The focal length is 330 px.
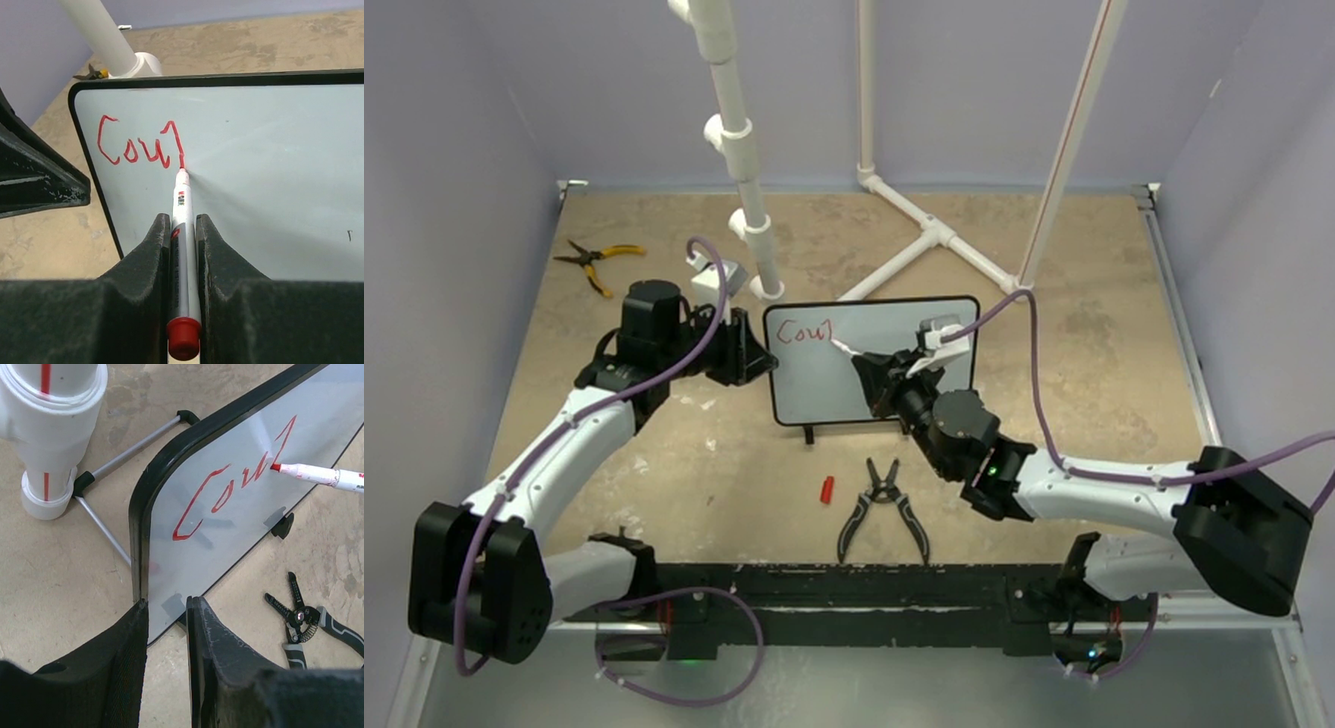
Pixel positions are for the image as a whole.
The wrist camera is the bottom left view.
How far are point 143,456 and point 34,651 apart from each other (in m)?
0.195

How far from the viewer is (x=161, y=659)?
11.33 inches

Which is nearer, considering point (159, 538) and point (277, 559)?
point (159, 538)

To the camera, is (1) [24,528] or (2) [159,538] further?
(1) [24,528]

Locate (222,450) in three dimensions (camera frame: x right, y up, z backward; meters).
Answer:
(0.013, 0.031, -0.106)

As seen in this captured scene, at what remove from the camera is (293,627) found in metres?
0.344

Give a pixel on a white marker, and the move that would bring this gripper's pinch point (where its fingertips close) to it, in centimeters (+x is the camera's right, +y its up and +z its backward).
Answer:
[356, 479], offset (9.0, 5.9, -1.0)

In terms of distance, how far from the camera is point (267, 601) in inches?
13.40

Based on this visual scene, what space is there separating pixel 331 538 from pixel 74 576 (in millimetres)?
305

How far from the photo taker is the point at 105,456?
300 millimetres

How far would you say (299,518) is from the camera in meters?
0.383

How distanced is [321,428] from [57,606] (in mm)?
227

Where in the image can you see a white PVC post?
(46, 418)

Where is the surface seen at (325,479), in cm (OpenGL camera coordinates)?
(7.2, 3.3, -16.0)

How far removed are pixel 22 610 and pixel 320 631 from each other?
1.007 ft

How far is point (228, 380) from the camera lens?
14.75 inches

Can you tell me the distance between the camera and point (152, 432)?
1.054 ft

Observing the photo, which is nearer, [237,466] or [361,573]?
[237,466]

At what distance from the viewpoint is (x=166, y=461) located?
87 mm
